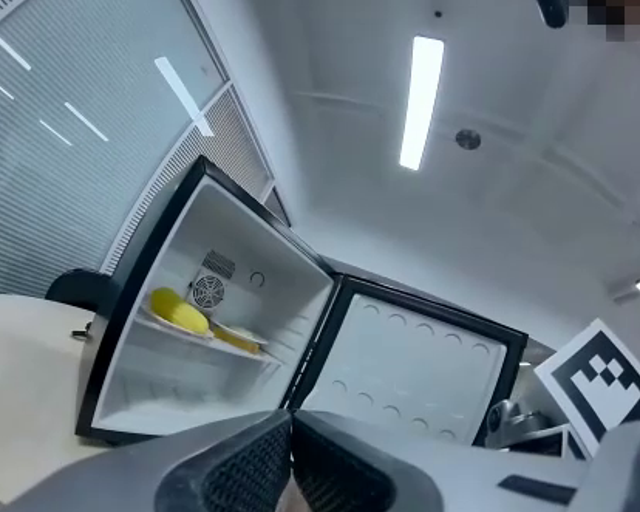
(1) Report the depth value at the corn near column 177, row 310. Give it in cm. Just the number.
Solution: 34.3
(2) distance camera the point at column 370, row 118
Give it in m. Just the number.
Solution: 2.328
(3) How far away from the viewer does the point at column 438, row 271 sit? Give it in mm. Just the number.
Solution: 2726
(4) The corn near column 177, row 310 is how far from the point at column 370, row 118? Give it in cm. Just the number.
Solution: 262.2
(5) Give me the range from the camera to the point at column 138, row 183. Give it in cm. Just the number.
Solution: 104.9
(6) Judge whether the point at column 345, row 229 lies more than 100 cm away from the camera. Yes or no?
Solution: yes
